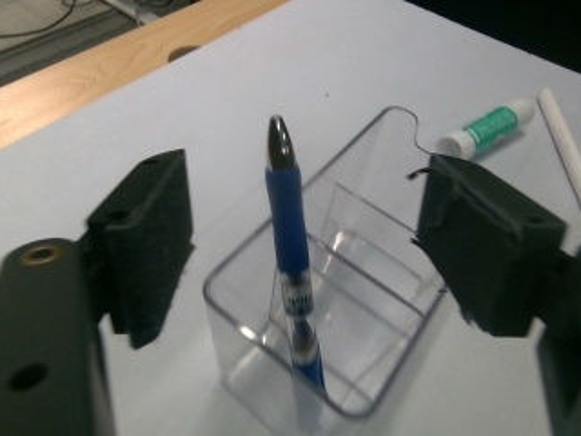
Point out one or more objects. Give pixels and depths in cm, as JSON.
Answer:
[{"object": "blue ballpoint pen", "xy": [291, 264], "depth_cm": 13.8}]

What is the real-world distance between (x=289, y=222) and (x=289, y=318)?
4.1 centimetres

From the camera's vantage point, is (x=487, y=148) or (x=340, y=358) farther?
(x=487, y=148)

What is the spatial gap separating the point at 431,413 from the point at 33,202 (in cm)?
27.1

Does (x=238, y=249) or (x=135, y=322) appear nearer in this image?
(x=135, y=322)

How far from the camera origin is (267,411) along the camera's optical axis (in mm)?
186

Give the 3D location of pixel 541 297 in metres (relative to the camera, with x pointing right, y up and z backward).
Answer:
(0.051, -0.016, -0.081)

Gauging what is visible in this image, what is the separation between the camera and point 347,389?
0.204 metres

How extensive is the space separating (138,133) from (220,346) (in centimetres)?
21.4

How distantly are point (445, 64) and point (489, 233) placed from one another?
0.377 meters

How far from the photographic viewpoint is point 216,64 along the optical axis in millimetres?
368

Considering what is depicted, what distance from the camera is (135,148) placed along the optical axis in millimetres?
292

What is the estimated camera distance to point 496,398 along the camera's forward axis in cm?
20.9

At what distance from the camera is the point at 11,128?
1.041 ft

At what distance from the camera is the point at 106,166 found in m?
0.279

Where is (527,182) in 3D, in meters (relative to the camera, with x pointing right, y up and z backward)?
(0.185, 0.028, -0.312)

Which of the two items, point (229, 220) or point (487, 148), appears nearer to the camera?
point (229, 220)

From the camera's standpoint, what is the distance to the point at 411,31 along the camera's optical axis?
440mm
